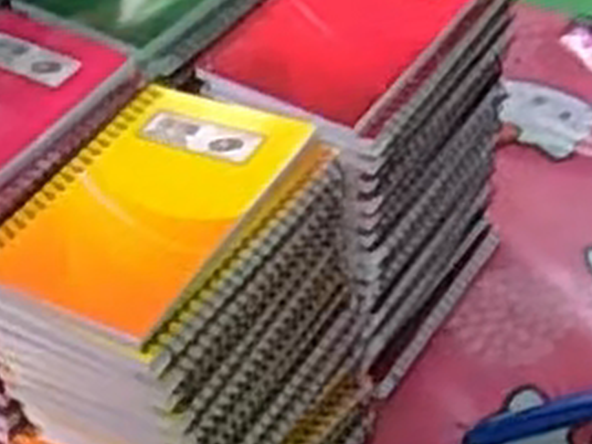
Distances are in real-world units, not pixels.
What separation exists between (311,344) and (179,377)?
0.107 metres

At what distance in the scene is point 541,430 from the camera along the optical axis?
0.637 m

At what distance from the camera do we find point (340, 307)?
1.938 feet

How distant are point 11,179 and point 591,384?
30.3cm

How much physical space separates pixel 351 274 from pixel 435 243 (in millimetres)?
86

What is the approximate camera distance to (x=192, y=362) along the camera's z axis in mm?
479

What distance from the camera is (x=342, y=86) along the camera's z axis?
1.863 ft

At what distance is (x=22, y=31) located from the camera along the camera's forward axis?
61.7 cm

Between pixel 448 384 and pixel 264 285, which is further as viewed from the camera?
pixel 448 384

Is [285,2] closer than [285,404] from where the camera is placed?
No

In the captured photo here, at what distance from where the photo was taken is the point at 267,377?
542mm

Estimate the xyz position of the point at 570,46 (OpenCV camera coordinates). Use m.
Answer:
(0.170, -0.108, 0.851)

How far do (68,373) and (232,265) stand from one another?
0.076 meters

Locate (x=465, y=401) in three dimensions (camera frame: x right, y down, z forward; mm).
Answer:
(83, 88, 654)

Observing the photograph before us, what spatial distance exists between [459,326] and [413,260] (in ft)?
0.200

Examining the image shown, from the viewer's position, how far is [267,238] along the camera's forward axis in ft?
1.662

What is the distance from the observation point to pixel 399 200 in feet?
2.000

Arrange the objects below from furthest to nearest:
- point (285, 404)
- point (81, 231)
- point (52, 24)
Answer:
point (52, 24), point (285, 404), point (81, 231)

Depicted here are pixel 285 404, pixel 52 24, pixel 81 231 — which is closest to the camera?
pixel 81 231

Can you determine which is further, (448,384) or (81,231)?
(448,384)

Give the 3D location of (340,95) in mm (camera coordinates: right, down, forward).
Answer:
(18, -52, 566)

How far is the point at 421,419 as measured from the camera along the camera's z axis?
0.645 meters

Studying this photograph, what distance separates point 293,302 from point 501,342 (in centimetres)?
17.9
